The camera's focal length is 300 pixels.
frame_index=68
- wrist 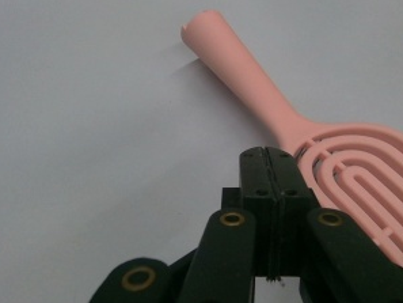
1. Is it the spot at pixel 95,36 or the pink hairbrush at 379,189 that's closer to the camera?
the pink hairbrush at 379,189
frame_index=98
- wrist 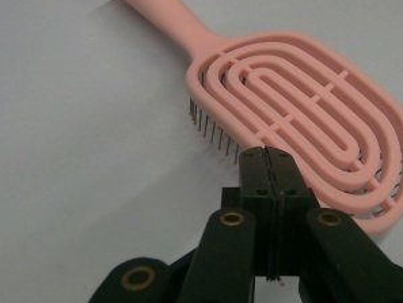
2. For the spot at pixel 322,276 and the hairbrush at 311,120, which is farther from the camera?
the hairbrush at 311,120
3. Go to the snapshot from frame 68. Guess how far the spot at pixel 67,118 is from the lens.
0.195 metres
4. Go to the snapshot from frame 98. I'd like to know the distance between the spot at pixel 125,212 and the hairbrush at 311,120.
0.094 metres
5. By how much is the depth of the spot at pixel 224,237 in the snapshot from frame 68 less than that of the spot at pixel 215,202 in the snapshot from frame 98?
0.077 metres
